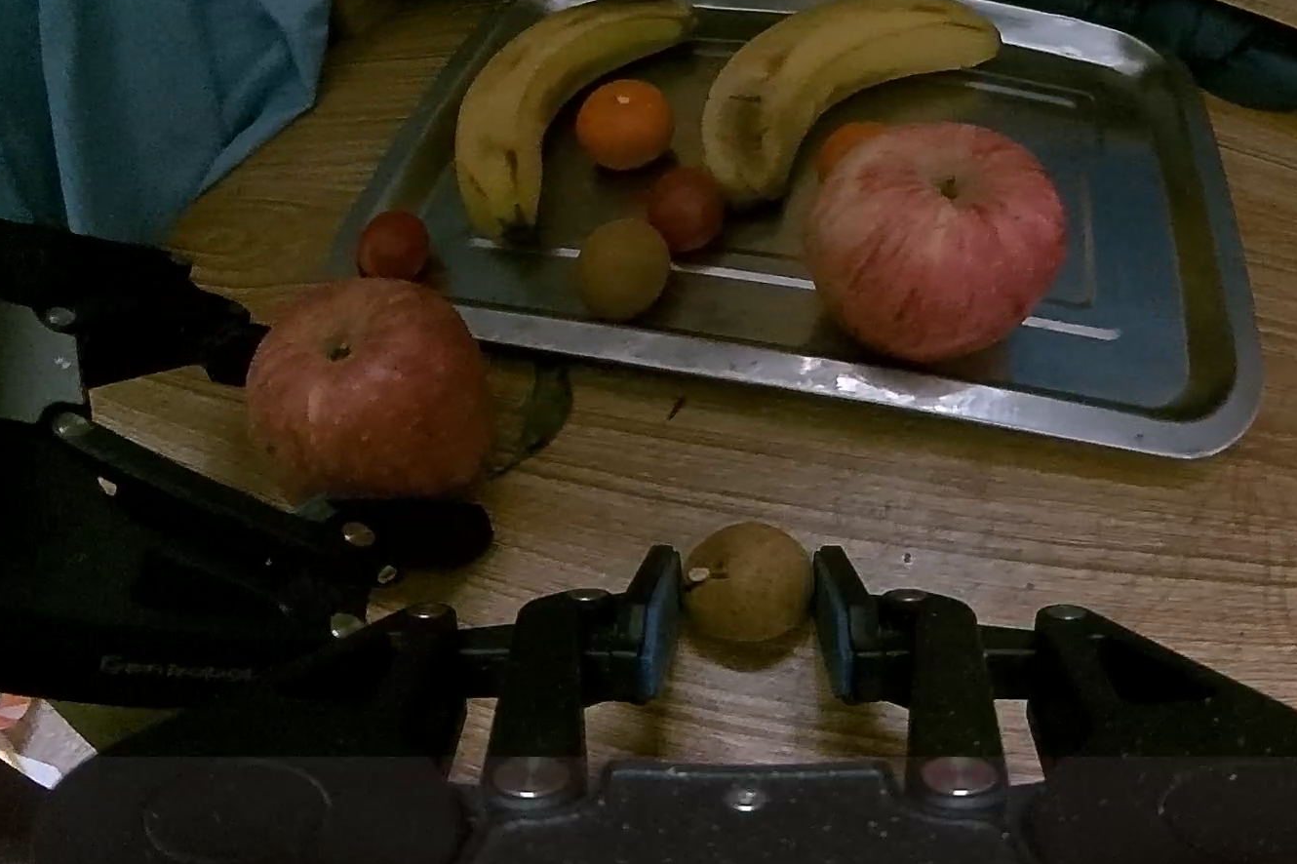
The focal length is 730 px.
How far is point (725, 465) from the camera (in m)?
0.19
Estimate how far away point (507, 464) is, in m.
0.19
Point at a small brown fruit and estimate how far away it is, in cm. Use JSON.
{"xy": [748, 581], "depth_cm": 13.3}
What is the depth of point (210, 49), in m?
0.25
